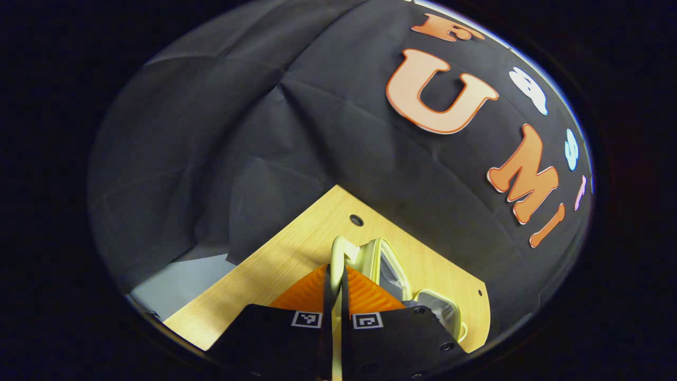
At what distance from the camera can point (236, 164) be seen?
0.601 metres

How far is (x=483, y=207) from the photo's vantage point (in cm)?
44.5

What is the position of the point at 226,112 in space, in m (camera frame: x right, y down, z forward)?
(-0.353, -0.289, 0.390)

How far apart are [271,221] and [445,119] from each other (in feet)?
2.651

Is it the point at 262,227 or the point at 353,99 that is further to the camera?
the point at 262,227

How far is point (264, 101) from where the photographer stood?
1.603ft

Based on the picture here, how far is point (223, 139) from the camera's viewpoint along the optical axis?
0.469 m

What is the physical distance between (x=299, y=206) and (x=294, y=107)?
0.451 metres

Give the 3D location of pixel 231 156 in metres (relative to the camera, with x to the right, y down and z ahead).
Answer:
(-0.422, -0.168, 0.561)

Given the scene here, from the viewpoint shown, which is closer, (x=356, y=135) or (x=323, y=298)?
(x=323, y=298)

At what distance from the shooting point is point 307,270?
311 mm

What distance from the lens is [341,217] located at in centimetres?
54.8

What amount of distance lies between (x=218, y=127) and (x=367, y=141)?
1.635 feet

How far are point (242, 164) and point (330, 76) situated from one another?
1.672 ft

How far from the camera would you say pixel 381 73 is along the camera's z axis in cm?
37.8

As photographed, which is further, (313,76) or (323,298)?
(313,76)

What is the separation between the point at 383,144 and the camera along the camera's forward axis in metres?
0.504
